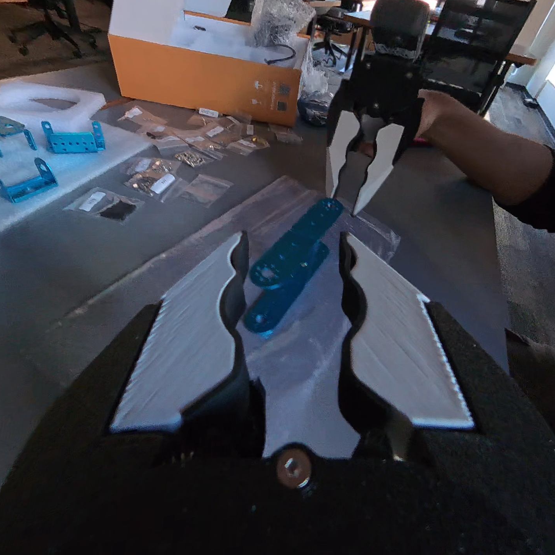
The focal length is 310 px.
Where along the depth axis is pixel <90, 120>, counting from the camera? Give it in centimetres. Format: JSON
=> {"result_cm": 44}
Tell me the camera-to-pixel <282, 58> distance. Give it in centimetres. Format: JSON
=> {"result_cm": 58}
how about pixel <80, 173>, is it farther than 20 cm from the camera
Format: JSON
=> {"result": true}
